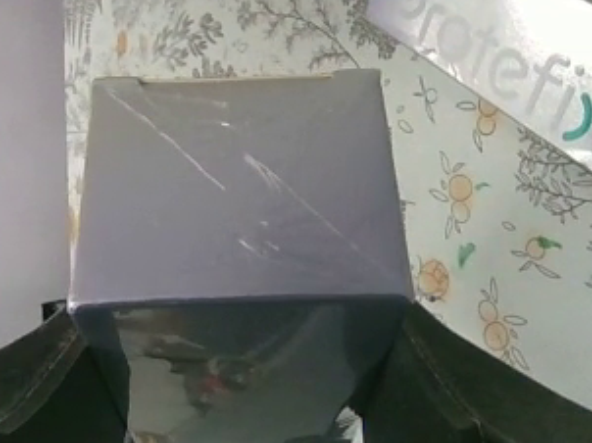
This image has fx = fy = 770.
I need to know which is nearer the camera, pixel x=255, y=36 or pixel x=20, y=106.
Answer:
Closer: pixel x=255, y=36
Looking from the camera, how much further away is pixel x=591, y=6 than pixel x=330, y=216? [centimeters]
Answer:
By about 11.7 cm.
Say the depth of pixel x=330, y=363. [centimeters]
Answer:
It's 11.7 cm away.
How far is pixel x=228, y=283 from me, looking through this camera? [centimeters]
Answer:
Somewhere near 9.8 cm.
